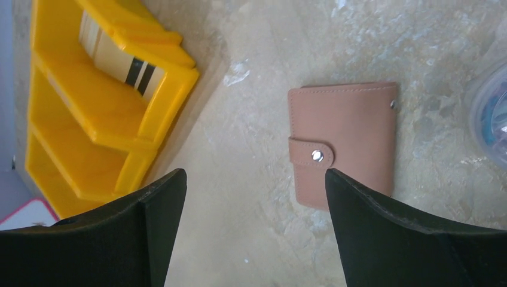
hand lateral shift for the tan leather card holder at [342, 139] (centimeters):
right: 6.5
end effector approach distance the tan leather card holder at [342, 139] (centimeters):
4.6
